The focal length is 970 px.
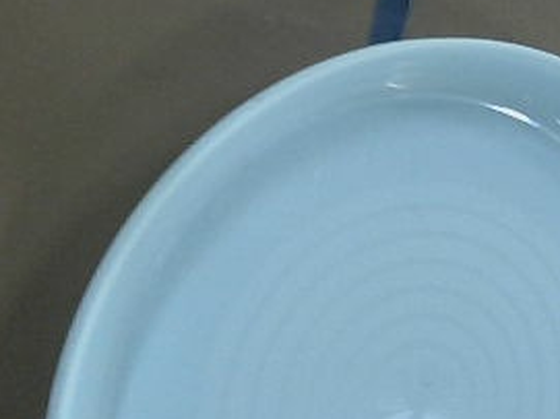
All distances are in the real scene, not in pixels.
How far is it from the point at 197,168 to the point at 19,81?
43mm

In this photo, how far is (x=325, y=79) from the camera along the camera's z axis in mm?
218

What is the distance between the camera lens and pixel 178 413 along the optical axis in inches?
8.88

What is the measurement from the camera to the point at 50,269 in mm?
219

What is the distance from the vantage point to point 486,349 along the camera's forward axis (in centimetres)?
25.2

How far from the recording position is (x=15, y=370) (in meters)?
0.22

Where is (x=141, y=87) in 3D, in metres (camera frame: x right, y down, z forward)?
(-0.032, -0.028, 0.222)

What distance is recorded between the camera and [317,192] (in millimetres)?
230

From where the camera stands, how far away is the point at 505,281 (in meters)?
0.25

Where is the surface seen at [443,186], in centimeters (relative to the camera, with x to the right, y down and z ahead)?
(4.0, -0.6, 24.1)

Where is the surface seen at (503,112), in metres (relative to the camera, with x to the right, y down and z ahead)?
(0.056, -0.024, 0.242)

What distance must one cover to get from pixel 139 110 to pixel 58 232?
3.3cm

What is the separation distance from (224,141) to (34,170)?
0.04 m

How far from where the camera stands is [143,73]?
22.2 cm

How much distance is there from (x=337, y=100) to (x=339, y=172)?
18 millimetres

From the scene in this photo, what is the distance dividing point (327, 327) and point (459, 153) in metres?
0.05

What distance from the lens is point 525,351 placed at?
0.26m

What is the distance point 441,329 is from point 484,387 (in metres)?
0.02
